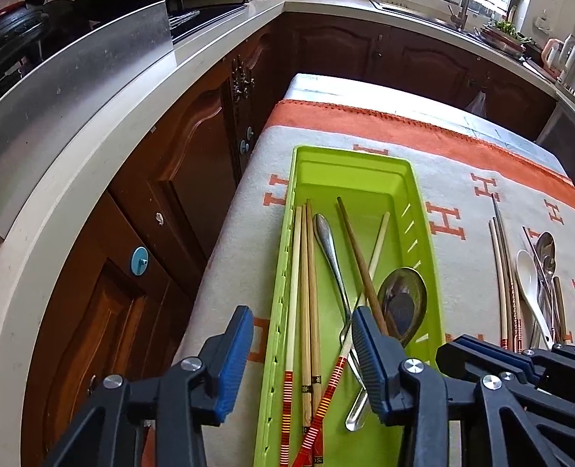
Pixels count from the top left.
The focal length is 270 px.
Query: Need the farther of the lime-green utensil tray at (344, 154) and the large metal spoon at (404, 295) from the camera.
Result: lime-green utensil tray
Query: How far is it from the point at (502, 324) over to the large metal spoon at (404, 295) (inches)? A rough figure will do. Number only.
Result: 5
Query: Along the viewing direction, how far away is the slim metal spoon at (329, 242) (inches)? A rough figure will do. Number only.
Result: 9
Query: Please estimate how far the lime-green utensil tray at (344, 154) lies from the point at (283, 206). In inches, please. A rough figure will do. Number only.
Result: 3
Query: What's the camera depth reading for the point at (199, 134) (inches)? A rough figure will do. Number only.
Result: 16
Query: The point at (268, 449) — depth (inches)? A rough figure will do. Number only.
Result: 6
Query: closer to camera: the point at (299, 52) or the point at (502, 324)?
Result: point at (502, 324)
